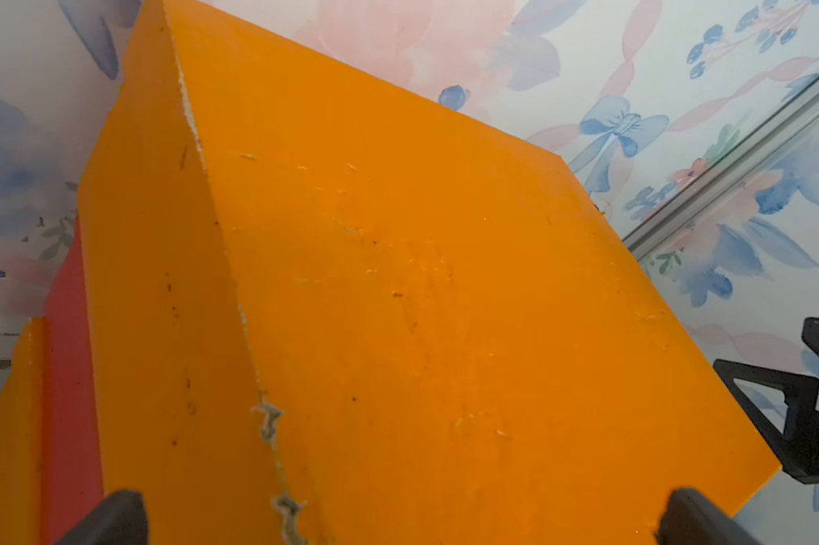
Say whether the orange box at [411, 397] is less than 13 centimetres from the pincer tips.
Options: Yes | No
Yes

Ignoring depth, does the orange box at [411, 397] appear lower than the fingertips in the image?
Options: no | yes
no

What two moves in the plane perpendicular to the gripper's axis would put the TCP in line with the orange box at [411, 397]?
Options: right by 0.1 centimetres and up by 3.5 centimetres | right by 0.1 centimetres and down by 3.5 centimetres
right by 0.1 centimetres and down by 3.5 centimetres

